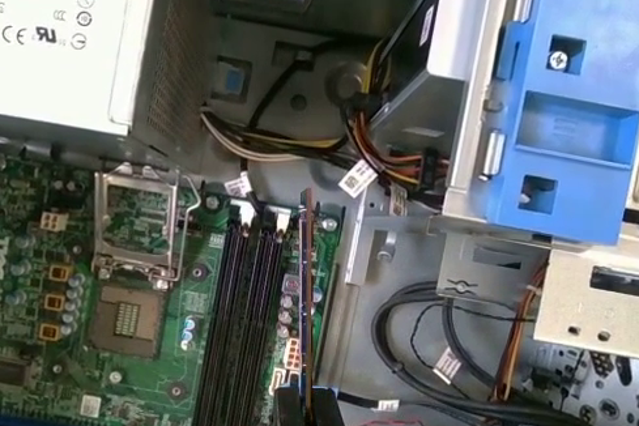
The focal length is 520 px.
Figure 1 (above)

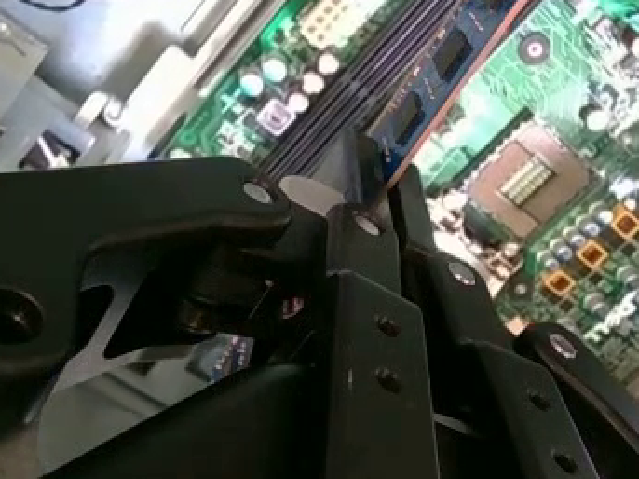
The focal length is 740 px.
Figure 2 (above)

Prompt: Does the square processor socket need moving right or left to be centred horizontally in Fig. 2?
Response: left

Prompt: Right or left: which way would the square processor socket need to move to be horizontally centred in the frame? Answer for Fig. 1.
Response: right

